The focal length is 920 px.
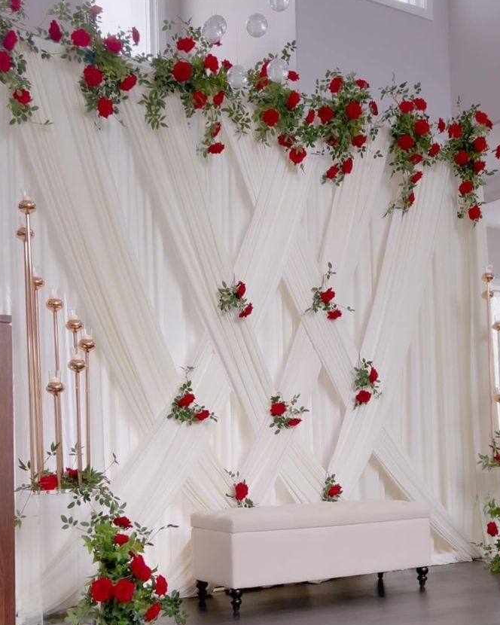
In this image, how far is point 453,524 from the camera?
5.68 m

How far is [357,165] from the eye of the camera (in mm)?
5563

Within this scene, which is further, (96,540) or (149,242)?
(149,242)

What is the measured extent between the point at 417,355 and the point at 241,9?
295 centimetres

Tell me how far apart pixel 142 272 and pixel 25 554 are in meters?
1.54

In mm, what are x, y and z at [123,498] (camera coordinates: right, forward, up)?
(-614, 4492, -908)

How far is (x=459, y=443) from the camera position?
5.91 m

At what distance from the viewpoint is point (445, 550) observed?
573 centimetres

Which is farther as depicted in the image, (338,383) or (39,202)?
(338,383)

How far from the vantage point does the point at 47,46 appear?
4.52m

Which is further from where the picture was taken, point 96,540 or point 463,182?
point 463,182

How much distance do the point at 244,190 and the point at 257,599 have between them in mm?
2182

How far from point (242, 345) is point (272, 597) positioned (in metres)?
1.30

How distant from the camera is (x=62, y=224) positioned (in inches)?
177

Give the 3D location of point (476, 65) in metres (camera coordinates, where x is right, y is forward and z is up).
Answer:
(1.55, 6.34, 1.69)

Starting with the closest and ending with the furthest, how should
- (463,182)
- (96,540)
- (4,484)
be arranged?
(4,484)
(96,540)
(463,182)

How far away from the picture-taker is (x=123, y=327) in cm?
458

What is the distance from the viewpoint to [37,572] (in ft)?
13.0

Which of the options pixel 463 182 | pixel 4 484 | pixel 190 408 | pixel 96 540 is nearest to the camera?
pixel 4 484

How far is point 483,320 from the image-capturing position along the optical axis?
19.7 feet

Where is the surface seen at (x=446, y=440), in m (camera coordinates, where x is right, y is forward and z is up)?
(1.24, 5.83, -0.80)

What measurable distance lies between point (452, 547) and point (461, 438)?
0.68m

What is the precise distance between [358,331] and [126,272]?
1615 millimetres
